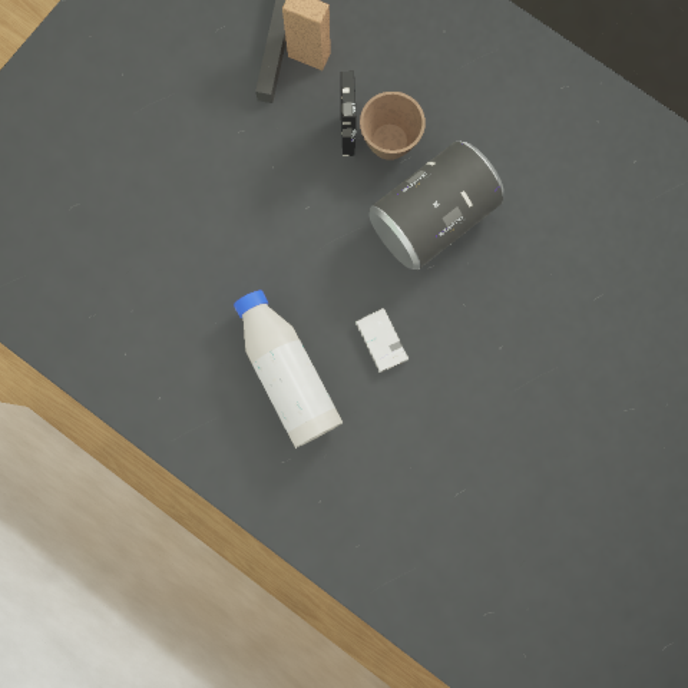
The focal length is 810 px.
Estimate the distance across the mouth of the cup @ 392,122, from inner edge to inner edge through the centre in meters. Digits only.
0.06

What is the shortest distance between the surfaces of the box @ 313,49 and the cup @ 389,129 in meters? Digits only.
0.07

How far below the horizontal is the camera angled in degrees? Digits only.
82

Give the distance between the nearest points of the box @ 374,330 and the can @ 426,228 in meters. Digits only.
0.05

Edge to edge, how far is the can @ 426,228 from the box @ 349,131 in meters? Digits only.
0.06

